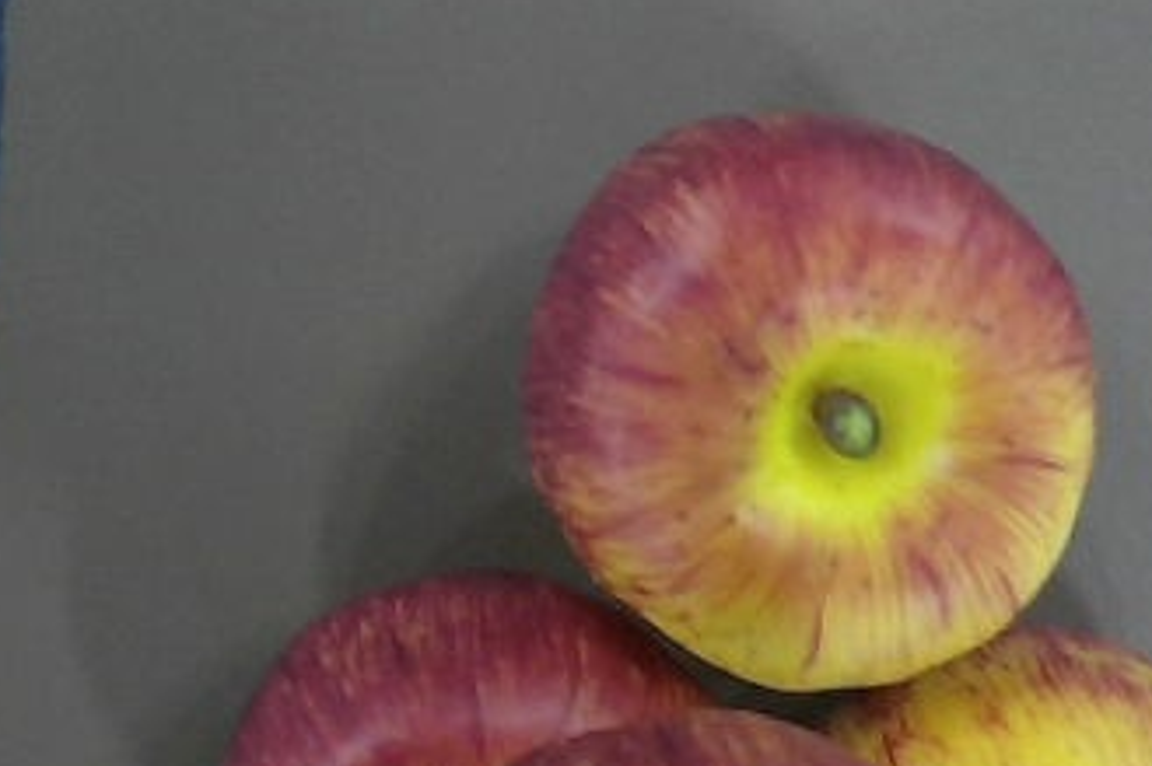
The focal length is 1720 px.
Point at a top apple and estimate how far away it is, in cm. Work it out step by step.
Position in the image: (810, 362)
Edge pixels: (810, 117), (810, 687)
Size in the image = 687 − 117 = 570 px
Actual size ≈ 6.3 cm
Depth = focal length × actual size ÷ size in the image = 1720 × 6.3 ÷ 570 = 19.0 cm
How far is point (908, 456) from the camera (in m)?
0.188
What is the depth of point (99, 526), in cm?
23.4
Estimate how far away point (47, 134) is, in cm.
23.0
